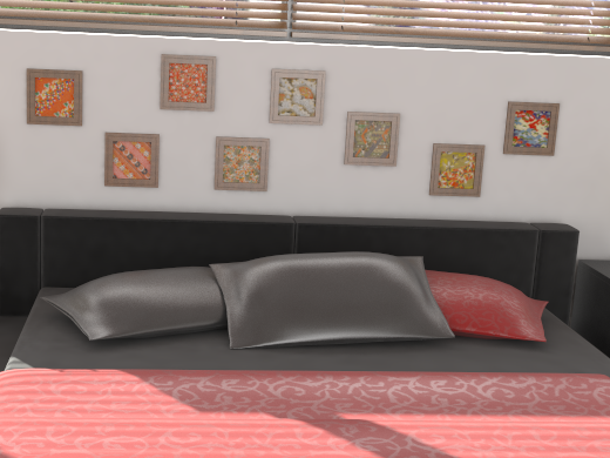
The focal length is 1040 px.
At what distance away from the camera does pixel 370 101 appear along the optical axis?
3939mm

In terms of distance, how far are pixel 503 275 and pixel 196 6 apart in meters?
1.59

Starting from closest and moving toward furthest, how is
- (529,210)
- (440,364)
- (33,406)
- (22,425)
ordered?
(22,425)
(33,406)
(440,364)
(529,210)

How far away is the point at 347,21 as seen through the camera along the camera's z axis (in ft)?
13.6

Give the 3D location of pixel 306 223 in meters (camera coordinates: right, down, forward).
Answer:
(0.01, -0.02, 3.81)

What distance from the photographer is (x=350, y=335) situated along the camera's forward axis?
10.5 feet

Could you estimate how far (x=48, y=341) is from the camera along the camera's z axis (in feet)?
10.2

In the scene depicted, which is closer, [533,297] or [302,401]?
[302,401]

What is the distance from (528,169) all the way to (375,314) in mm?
1158

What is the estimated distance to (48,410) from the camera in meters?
2.51

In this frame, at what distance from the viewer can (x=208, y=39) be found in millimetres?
3865

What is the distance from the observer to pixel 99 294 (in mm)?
3227

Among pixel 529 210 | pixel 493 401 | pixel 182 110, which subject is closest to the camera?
pixel 493 401

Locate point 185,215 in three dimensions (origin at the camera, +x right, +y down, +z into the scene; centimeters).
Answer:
(-44, -5, 379)

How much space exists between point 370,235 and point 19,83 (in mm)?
1394

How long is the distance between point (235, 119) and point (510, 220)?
1151mm

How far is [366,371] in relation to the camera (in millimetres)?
2904

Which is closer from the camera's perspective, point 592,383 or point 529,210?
point 592,383

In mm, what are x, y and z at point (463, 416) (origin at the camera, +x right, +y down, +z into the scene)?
(402, 474, 2643)

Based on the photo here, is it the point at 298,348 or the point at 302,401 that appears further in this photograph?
the point at 298,348

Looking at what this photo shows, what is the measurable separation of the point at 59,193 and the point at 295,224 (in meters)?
0.89

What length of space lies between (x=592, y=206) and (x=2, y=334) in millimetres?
2297

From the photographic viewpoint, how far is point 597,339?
393 centimetres
